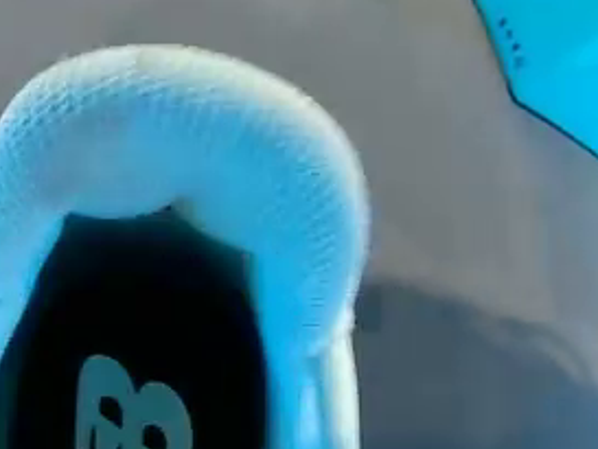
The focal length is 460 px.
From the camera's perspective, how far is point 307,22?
23.3 cm

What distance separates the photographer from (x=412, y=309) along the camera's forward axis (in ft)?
0.62

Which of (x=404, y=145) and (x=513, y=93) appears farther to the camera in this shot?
(x=513, y=93)

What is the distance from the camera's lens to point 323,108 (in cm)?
21.1

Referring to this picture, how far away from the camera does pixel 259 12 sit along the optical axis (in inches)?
8.76

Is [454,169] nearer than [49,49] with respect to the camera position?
No

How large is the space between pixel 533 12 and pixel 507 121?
0.09m

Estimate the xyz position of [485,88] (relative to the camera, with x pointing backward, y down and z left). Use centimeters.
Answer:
(-28.2, -9.4, -12.5)

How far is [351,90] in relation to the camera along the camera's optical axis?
0.22 meters

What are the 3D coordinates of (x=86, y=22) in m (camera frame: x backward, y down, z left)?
(-0.181, -0.097, 0.088)

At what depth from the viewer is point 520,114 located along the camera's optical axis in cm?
29.1

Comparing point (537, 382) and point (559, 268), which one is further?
point (559, 268)

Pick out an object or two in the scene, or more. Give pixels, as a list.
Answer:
- white shoe (171, 163)
- logo-printed insole (125, 441)

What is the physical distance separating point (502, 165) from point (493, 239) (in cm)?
5.5

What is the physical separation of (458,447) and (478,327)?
56 mm

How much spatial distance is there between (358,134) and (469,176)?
2.74 inches

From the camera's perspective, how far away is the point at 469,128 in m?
0.26

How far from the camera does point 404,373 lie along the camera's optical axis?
177mm
